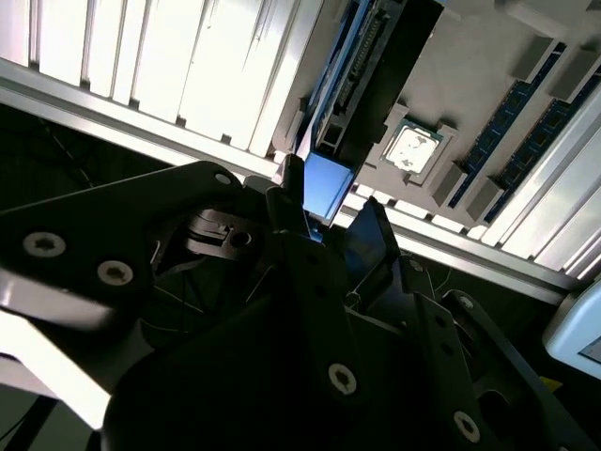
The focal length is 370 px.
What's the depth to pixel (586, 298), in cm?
Approx. 35.5 centimetres.
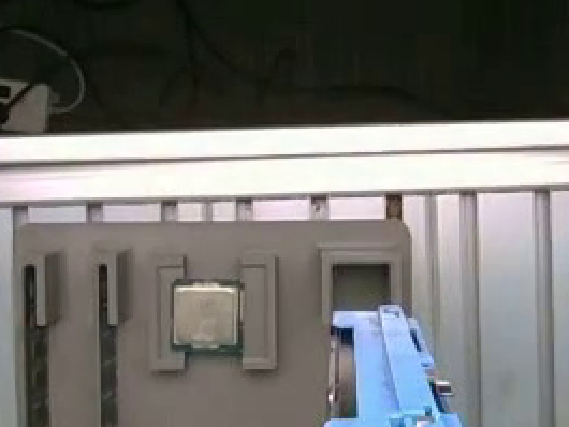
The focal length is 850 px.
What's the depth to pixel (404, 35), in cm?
Approx. 127.2 centimetres.
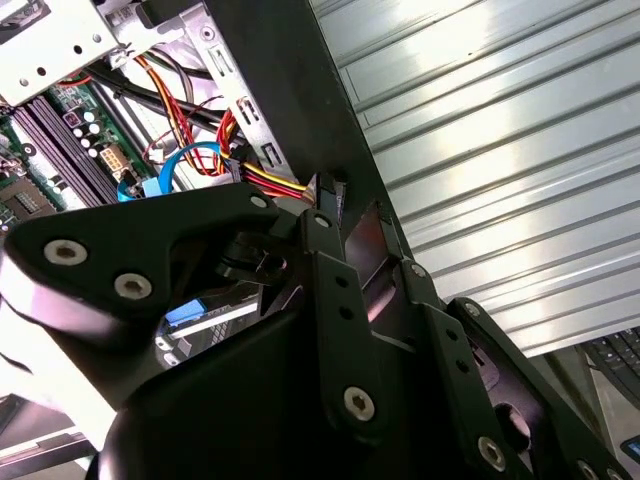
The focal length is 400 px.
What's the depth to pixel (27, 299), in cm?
Approx. 6.5 centimetres.
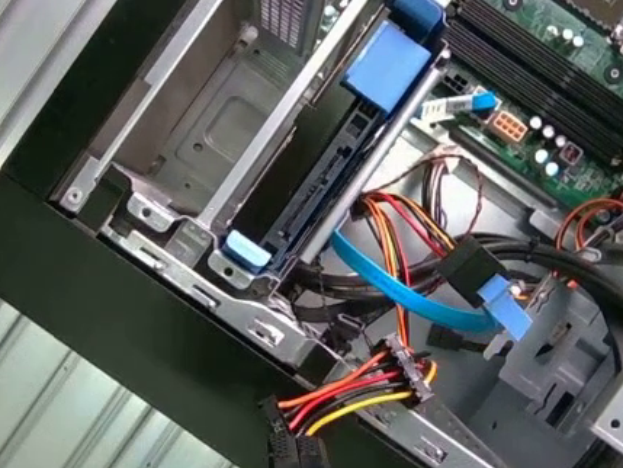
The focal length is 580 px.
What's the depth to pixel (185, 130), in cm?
Approx. 35.8 centimetres.
